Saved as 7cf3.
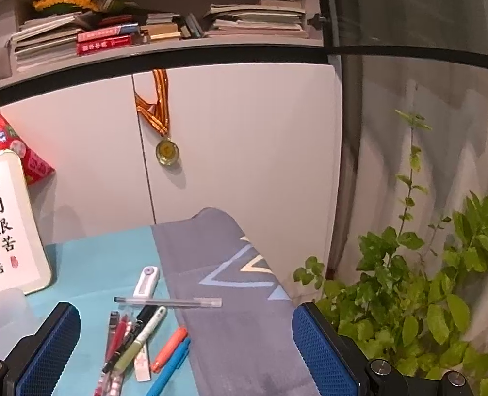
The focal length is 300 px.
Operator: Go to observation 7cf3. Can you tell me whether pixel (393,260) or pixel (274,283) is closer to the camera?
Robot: Pixel (274,283).
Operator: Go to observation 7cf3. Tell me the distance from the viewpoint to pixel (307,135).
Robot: Approximately 786 millimetres.
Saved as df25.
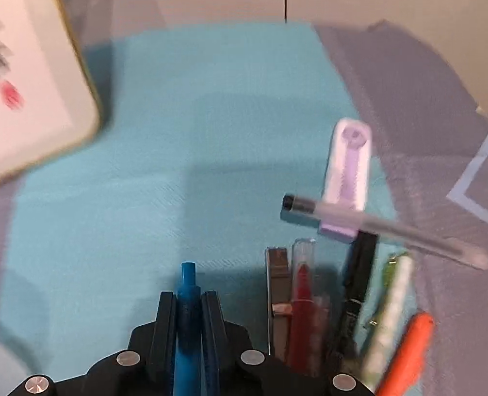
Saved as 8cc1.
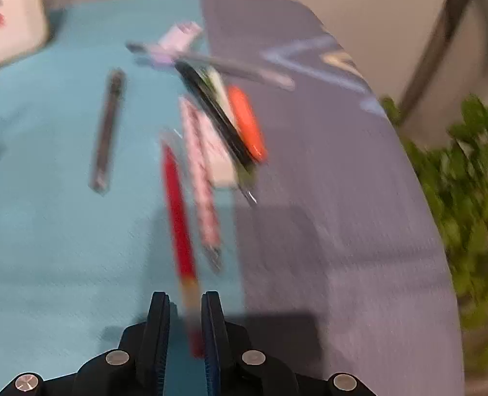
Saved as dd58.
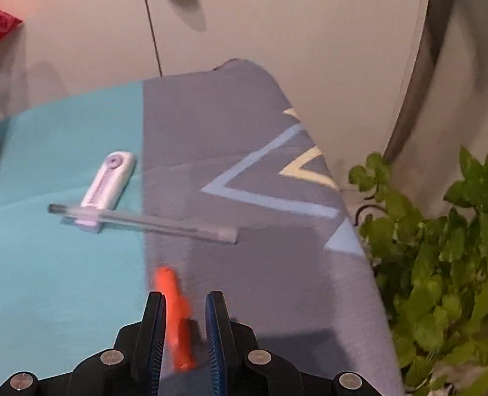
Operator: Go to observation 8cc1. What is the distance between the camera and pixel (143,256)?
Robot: Approximately 151 millimetres.
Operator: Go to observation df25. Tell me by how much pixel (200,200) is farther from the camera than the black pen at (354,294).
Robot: Approximately 39 millimetres.
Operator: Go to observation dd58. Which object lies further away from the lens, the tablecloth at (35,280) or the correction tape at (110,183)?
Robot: The correction tape.
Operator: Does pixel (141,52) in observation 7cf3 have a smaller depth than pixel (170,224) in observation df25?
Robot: No.
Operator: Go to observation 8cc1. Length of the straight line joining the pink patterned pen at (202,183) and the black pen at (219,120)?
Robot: Approximately 47 millimetres.
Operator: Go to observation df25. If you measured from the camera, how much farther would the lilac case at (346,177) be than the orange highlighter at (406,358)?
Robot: Approximately 44 millimetres.
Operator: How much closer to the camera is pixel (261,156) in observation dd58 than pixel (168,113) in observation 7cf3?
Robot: 404 millimetres.
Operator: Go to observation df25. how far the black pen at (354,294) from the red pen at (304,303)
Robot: Approximately 25 millimetres.
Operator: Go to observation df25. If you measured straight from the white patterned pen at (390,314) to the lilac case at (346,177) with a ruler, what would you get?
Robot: Approximately 75 millimetres.
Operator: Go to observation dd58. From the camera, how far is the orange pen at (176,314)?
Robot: Approximately 163 millimetres.
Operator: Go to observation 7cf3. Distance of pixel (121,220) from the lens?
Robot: Approximately 730 millimetres.
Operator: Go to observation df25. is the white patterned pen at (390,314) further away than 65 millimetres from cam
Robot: Yes.
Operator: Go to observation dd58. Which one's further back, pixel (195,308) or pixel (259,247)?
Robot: Pixel (259,247).
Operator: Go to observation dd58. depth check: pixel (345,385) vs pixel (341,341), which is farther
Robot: Pixel (341,341).
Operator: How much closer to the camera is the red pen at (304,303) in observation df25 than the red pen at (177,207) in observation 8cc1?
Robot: 37 millimetres.
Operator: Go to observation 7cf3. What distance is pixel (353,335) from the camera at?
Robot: Approximately 437 millimetres.
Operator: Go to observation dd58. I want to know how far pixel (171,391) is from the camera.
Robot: Approximately 142 millimetres.
